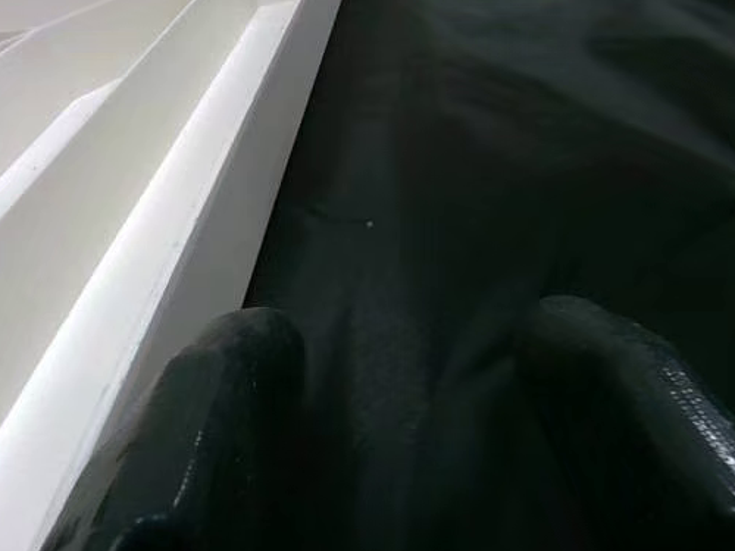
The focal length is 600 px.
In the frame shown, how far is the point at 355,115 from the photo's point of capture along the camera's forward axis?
215mm

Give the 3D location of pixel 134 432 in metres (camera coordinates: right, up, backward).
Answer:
(-0.025, -0.017, -0.062)

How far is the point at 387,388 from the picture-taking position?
4.58 inches

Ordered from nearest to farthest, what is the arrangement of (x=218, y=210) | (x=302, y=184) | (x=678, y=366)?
(x=678, y=366)
(x=218, y=210)
(x=302, y=184)

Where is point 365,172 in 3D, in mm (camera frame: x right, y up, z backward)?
(-1, 31, -181)

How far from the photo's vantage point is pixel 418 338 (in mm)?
125

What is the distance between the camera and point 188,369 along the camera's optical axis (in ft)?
0.234

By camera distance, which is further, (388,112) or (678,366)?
(388,112)

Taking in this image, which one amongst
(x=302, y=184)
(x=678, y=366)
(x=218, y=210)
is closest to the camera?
(x=678, y=366)

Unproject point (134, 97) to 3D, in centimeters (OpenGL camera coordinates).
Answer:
(-6.0, 4.6, -15.3)

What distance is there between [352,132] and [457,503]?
139 mm

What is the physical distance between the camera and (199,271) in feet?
0.375

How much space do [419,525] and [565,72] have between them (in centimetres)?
17.7

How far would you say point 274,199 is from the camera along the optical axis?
0.171 metres

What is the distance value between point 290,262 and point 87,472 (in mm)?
96

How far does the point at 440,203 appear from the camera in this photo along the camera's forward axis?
162 millimetres

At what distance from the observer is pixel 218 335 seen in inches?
3.20

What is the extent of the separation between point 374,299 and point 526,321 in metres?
0.046

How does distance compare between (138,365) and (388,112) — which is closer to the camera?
(138,365)

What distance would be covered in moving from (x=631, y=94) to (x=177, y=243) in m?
0.160

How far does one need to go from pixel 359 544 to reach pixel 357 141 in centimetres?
13.7

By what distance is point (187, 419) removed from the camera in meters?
0.063
